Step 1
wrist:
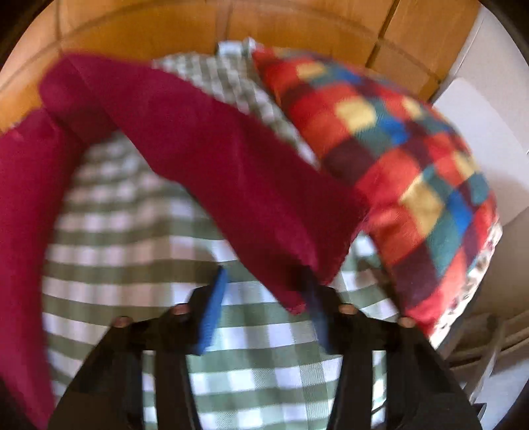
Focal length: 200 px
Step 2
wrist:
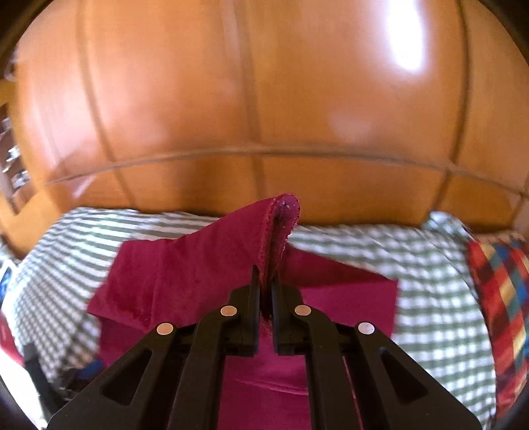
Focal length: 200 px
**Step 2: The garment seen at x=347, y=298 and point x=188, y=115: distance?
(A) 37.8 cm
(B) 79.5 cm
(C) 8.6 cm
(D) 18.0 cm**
(A) 37.8 cm

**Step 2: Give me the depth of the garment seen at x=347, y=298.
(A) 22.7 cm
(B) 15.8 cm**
(A) 22.7 cm

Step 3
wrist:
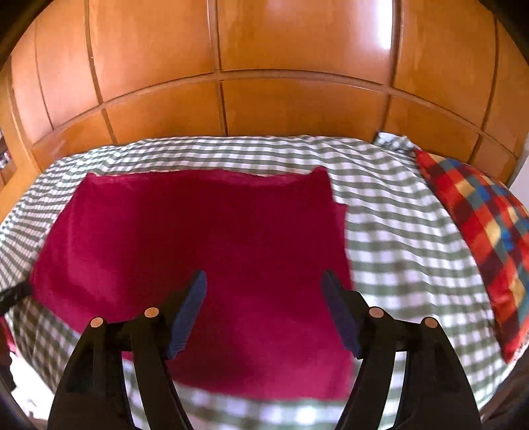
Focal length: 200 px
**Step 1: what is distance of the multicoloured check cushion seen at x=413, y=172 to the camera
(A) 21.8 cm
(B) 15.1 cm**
(B) 15.1 cm

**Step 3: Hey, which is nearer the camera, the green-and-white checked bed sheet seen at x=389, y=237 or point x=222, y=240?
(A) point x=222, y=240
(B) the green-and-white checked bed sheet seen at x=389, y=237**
(A) point x=222, y=240

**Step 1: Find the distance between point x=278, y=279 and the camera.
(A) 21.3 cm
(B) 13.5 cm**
(B) 13.5 cm

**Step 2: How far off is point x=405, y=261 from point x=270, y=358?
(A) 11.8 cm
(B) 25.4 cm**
(B) 25.4 cm

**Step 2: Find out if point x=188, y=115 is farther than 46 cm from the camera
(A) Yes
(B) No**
(B) No

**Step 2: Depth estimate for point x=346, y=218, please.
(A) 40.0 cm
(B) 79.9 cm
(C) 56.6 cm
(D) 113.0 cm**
(A) 40.0 cm

